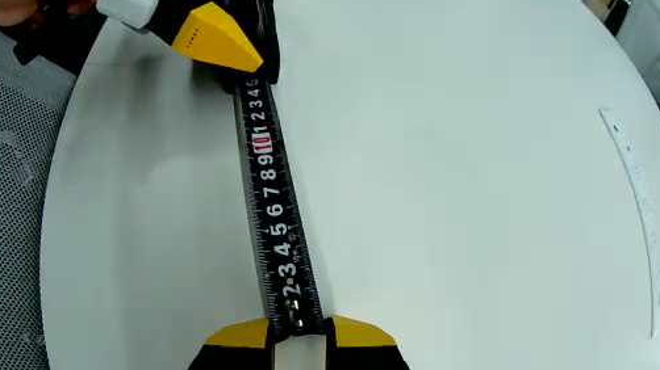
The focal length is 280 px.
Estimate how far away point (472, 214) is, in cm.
13.7
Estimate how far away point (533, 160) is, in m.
0.15
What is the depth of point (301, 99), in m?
0.17
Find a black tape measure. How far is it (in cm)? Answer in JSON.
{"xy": [291, 295], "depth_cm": 10.8}
